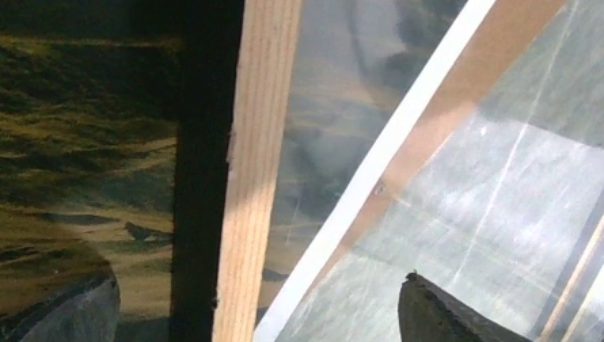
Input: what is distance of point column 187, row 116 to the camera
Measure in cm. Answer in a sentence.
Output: Point column 187, row 116 has a depth from the camera of 13.7 cm.
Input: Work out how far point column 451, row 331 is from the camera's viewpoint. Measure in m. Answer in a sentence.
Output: The range from the camera to point column 451, row 331 is 0.102 m.
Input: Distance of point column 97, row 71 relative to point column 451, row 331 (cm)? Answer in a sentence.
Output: Point column 451, row 331 and point column 97, row 71 sit about 8.6 cm from each other.
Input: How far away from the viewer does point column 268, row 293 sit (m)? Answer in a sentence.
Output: The range from the camera to point column 268, row 293 is 0.193 m.
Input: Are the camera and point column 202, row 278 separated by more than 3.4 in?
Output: yes
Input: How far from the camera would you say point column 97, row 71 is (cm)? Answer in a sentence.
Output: Along the camera's viewing axis, point column 97, row 71 is 12.0 cm out.
